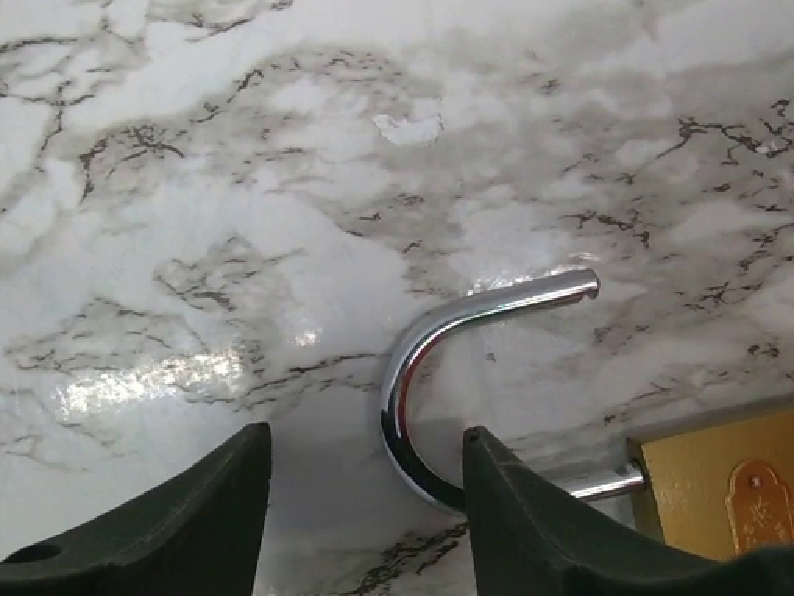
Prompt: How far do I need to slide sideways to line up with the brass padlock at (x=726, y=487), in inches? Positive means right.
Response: +3.4

